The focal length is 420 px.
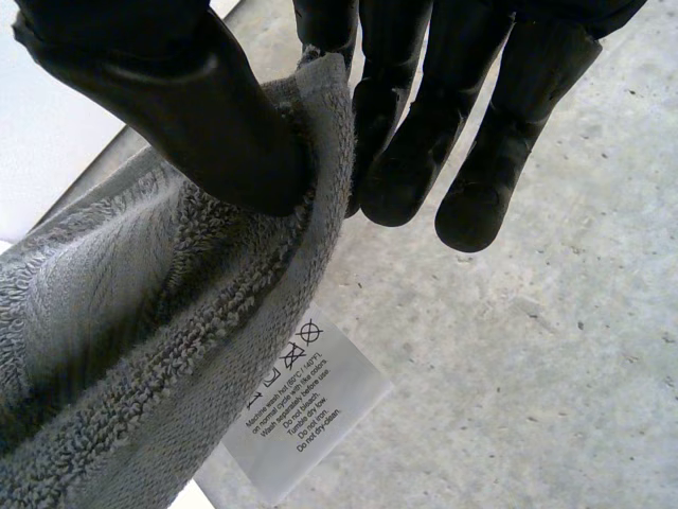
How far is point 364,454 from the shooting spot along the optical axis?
634 millimetres

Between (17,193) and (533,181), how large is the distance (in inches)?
38.79

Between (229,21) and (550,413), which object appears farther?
(229,21)

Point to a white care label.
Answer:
(302, 408)

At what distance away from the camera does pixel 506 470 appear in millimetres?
581

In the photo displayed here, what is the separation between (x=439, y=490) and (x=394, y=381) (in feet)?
0.532

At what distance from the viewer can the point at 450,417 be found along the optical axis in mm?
618

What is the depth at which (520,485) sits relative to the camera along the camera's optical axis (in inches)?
22.52

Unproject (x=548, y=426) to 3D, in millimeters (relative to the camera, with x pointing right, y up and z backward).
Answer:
(299, -247, -582)

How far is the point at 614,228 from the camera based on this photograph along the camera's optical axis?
63.2 centimetres

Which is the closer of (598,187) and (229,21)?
(598,187)

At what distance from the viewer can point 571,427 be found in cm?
57.4

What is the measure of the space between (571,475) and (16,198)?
1098 mm

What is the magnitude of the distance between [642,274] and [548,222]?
5.82 inches

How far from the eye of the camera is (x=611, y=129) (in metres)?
0.674

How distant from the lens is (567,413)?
1.904 ft

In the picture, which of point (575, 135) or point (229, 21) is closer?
point (575, 135)

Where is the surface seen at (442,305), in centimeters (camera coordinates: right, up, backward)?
(17.0, -8.7, -66.4)
